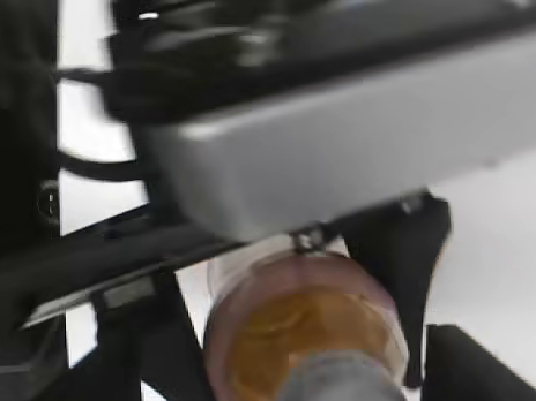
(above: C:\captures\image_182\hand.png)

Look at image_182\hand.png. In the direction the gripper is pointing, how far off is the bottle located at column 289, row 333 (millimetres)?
About 20 millimeters
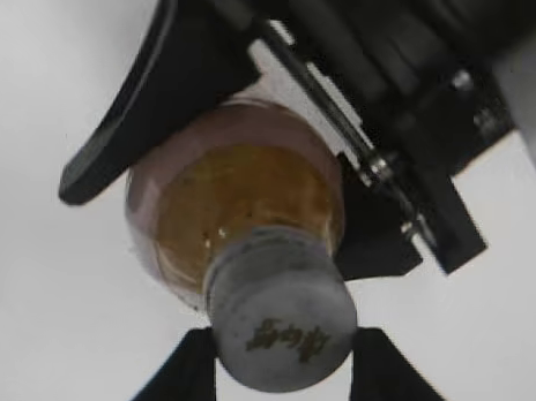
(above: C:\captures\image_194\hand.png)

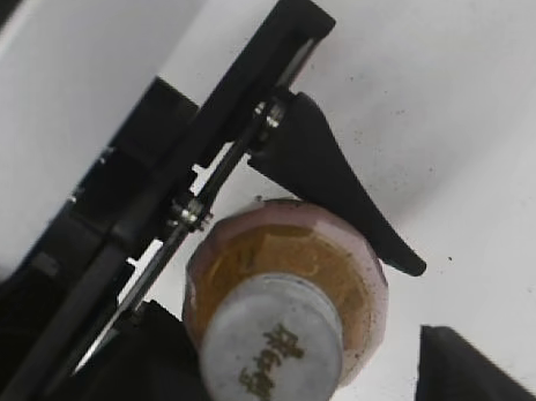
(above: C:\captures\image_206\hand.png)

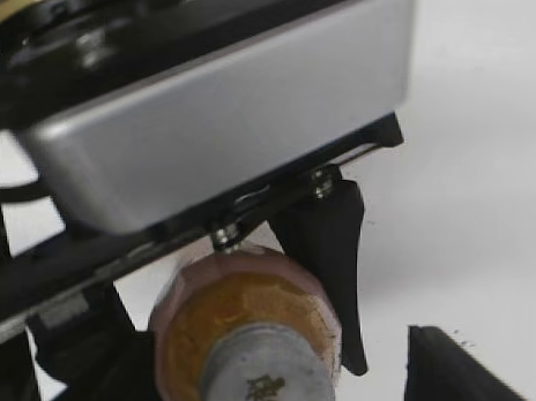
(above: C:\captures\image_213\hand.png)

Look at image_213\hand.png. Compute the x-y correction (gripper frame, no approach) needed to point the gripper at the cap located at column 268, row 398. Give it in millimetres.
Left by 4 millimeters, down by 2 millimeters
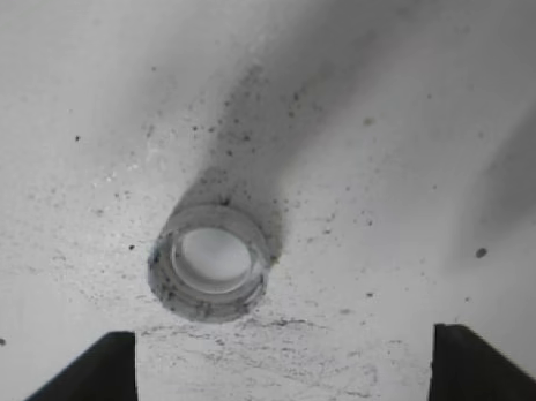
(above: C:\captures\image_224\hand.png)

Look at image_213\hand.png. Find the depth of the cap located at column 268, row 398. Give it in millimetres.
About 117 millimeters
